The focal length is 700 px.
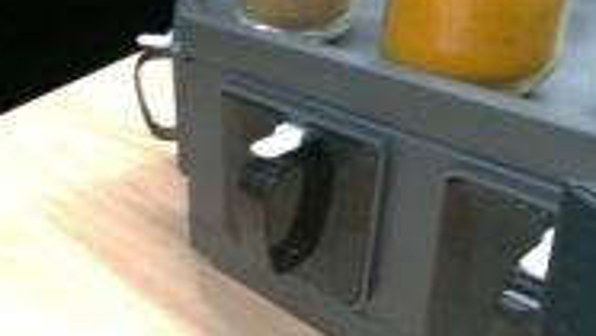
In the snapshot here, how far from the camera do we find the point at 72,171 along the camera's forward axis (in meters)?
0.519

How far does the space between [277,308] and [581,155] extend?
0.206 m

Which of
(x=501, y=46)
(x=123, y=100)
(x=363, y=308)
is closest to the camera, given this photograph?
(x=501, y=46)

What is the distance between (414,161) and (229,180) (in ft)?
0.346

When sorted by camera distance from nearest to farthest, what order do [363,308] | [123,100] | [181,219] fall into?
1. [363,308]
2. [181,219]
3. [123,100]

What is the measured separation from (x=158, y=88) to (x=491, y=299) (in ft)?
1.368

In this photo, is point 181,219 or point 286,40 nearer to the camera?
point 286,40

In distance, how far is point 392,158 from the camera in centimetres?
27.7

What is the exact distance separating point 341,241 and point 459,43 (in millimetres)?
96

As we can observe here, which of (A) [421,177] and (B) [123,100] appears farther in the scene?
(B) [123,100]

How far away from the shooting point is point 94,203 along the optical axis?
48.2 centimetres

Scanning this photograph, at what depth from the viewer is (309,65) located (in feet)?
0.927

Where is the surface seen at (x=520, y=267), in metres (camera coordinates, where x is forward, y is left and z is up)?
(0.238, -0.068, -0.031)

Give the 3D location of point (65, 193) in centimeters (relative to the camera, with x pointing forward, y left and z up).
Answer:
(49.1, 17.0, -1.9)

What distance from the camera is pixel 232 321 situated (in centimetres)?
38.4

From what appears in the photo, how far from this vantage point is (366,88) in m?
0.271

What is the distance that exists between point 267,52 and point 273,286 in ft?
0.469

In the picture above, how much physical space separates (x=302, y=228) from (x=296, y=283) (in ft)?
0.181

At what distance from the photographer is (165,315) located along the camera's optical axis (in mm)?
387

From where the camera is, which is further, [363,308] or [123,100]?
[123,100]

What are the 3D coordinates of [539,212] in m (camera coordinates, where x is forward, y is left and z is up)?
(0.246, -0.076, -0.014)

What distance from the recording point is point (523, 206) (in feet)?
0.818

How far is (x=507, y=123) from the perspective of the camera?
245mm
